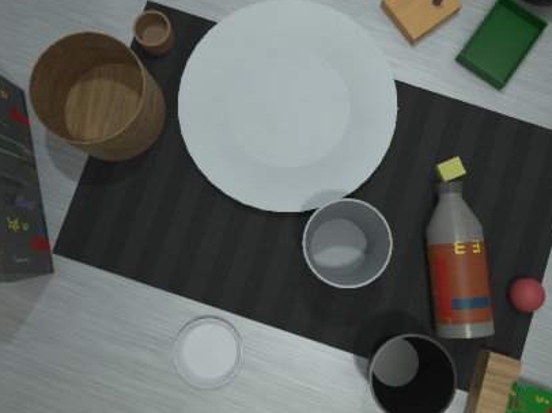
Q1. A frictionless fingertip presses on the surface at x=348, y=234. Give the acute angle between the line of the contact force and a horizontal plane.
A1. around 90°

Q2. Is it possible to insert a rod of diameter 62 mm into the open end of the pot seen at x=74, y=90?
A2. yes

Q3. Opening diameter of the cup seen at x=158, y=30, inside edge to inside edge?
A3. around 39 mm

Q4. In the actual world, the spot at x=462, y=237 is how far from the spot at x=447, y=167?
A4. around 101 mm

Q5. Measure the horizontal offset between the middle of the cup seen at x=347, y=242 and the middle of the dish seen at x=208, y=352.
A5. around 197 mm

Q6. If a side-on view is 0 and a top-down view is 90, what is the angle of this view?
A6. around 84°

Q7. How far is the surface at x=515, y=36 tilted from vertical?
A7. around 90°

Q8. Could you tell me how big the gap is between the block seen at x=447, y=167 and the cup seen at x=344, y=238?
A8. around 113 mm

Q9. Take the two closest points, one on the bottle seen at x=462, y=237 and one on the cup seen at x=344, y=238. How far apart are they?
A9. around 62 mm

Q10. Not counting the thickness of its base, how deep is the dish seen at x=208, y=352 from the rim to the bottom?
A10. around 16 mm

